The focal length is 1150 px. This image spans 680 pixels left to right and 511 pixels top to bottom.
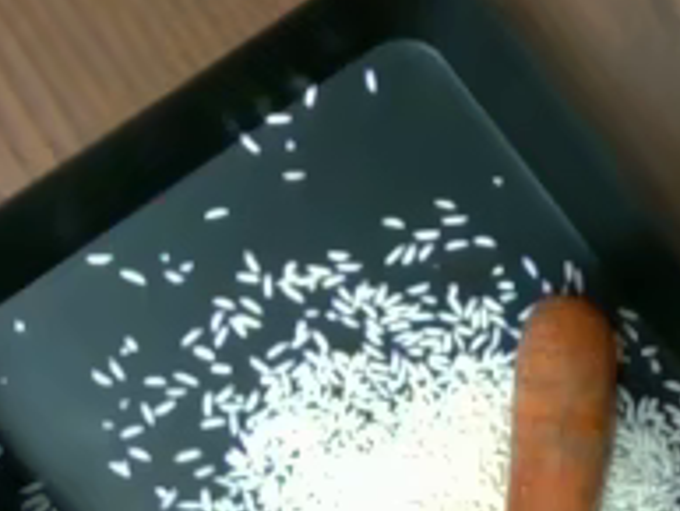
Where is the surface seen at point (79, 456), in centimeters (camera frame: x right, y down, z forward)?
(-6.6, 5.4, 32.8)

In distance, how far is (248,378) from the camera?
0.330 m

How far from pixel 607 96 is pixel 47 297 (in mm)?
168

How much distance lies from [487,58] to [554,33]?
0.030 m

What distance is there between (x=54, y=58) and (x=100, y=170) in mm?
48

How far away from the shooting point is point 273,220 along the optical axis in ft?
1.099

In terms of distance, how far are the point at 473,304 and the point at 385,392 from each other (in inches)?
1.39

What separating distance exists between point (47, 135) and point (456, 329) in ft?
0.405

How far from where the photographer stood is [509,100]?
330mm

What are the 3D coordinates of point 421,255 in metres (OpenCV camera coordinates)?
(0.024, 0.000, 0.333)

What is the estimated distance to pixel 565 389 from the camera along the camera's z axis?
0.997 ft

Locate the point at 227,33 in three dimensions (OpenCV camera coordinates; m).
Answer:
(-0.030, -0.063, 0.346)

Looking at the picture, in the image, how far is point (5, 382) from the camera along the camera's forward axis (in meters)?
0.330

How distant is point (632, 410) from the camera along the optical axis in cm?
32.7

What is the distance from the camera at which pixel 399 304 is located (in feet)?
1.088

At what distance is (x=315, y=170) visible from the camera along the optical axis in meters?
0.336

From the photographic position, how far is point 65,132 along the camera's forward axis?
34.2cm
